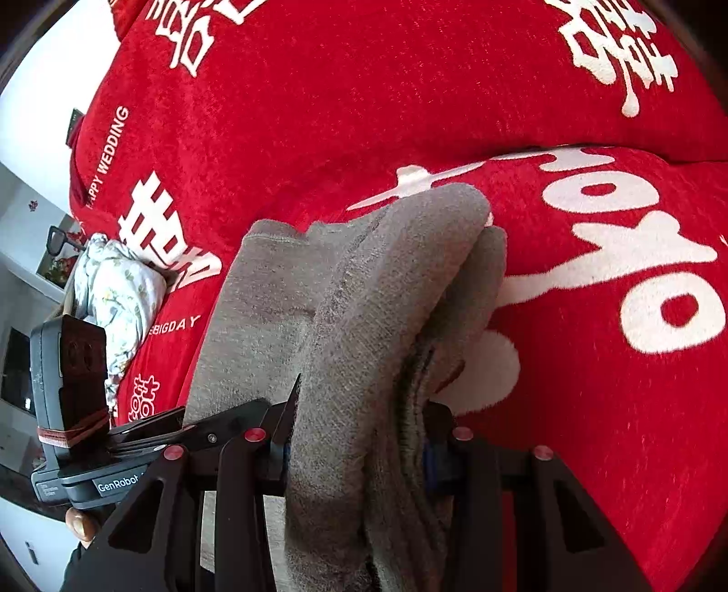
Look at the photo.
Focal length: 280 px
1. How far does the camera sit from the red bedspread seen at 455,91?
19cm
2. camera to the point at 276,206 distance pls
38cm
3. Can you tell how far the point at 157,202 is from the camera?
45cm
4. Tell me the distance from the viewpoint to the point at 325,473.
7cm
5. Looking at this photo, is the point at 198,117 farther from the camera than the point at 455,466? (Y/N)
Y
